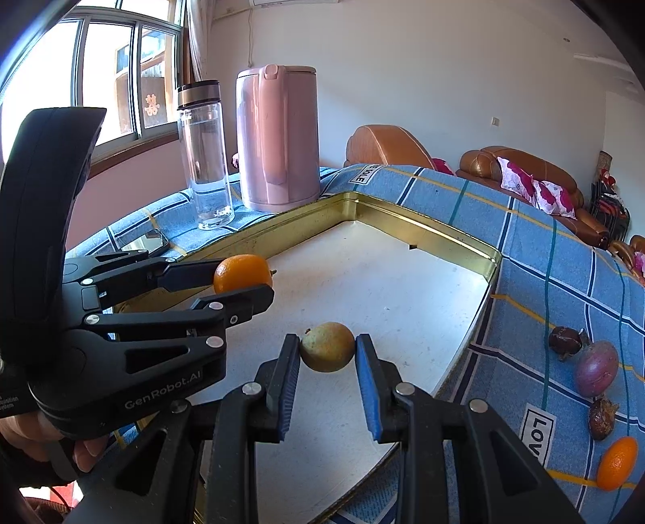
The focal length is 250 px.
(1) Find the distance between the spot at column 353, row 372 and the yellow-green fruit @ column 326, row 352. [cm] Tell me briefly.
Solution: I get 5.6 centimeters.
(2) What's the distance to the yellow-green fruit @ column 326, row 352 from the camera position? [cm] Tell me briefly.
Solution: 10.9 centimeters or so.
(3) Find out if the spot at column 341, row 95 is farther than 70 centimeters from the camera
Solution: Yes
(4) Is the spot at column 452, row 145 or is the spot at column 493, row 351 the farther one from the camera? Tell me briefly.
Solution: It would be the spot at column 452, row 145.
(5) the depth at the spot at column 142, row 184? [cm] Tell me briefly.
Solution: Roughly 115.3 centimeters from the viewpoint.
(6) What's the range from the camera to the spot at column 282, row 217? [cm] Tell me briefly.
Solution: Close to 24.0 centimeters.
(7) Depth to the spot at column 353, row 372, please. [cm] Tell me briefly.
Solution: Estimated at 15.4 centimeters.
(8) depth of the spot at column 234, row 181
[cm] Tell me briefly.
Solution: Looks like 43.7 centimeters.
